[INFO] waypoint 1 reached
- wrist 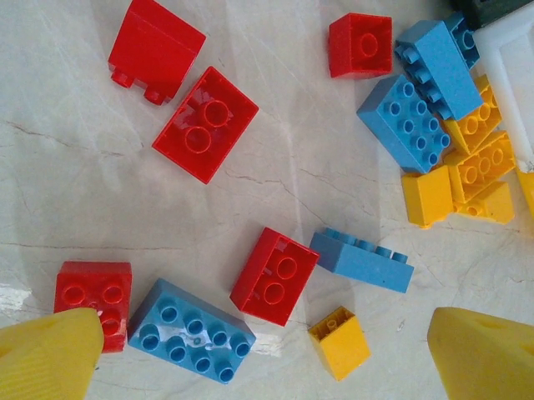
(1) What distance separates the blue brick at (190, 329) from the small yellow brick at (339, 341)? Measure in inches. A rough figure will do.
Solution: 4
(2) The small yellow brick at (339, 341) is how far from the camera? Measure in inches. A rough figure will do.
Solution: 9
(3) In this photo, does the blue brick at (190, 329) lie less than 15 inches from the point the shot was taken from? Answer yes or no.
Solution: Yes
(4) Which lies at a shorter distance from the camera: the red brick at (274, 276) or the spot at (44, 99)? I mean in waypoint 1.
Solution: spot at (44, 99)
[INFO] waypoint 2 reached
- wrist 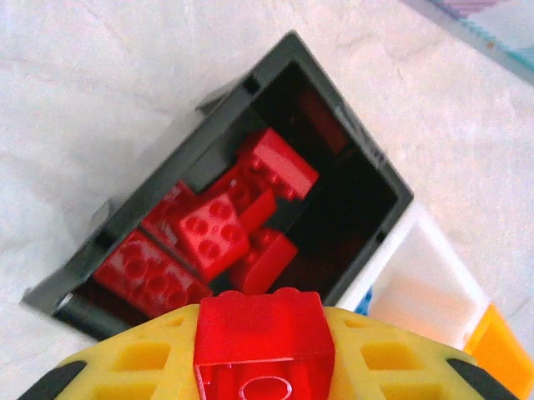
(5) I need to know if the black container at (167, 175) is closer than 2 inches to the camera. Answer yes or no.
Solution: No
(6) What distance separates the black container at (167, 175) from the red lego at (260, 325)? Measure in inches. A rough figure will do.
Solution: 3
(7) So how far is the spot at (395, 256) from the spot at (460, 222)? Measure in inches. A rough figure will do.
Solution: 5
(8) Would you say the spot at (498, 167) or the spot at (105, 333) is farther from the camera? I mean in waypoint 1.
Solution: spot at (498, 167)
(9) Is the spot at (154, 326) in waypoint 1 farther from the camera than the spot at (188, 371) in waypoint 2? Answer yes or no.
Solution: Yes
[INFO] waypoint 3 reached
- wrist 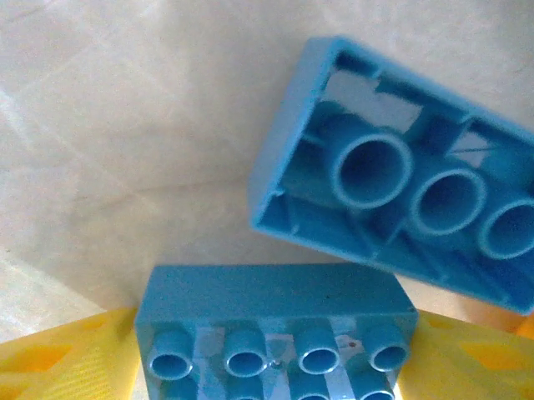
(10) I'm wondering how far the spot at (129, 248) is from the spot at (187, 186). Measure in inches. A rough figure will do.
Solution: 1
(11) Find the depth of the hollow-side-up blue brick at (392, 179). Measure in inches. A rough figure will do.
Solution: 2
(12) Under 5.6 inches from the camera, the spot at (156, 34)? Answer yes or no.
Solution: Yes
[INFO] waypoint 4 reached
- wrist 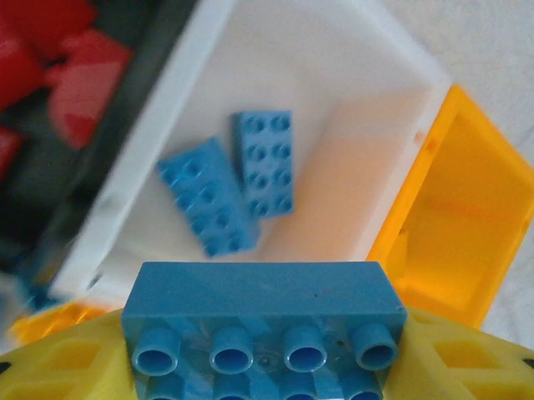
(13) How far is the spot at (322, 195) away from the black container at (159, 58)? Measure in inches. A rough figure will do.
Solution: 5
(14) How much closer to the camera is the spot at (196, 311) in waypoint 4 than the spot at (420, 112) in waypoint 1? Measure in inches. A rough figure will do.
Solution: 6
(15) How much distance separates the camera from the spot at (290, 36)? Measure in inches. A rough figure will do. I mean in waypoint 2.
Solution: 6
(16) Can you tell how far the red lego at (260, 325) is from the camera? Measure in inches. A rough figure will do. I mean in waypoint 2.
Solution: 3
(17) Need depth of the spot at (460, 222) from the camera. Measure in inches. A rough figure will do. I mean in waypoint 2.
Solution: 13
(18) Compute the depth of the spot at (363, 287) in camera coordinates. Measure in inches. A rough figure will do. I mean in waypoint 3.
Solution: 3
